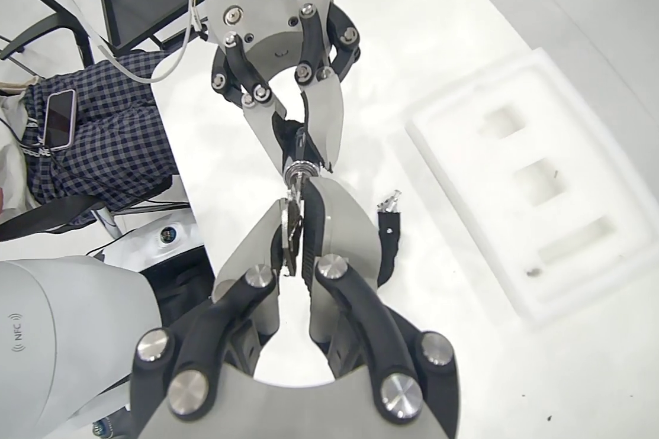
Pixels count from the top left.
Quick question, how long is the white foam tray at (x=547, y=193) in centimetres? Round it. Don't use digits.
thirty-two centimetres
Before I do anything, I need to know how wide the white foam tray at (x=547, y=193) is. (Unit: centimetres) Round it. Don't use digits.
twenty-two centimetres
